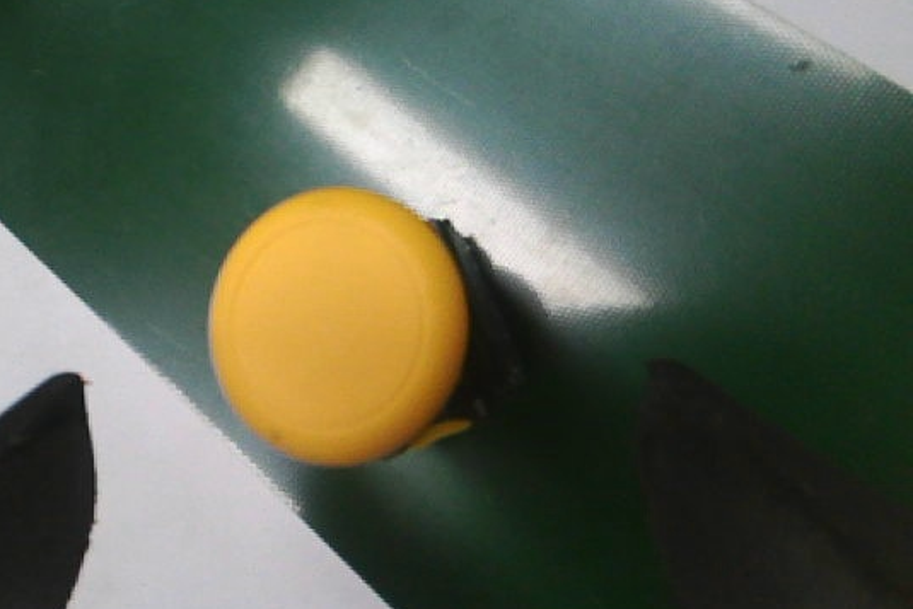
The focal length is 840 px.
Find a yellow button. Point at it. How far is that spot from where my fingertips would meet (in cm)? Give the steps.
Where the fingertips would meet: at (383, 432), depth ≈ 11.7 cm
Yellow button: at (338, 316), depth ≈ 11.7 cm
Ahead = object depth - fingertip depth = 11.7 - 11.7 = 0.0 cm
Right of the fingertips ≈ -0.6 cm
Down from the fingertips ≈ -1.6 cm
Distance = √(ahead² + right² + down²) = √(0.0² + (-0.6)² + (-1.6)²) = 1.7 cm
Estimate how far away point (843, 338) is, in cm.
16.3
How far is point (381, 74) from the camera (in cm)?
20.0
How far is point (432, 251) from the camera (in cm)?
11.8
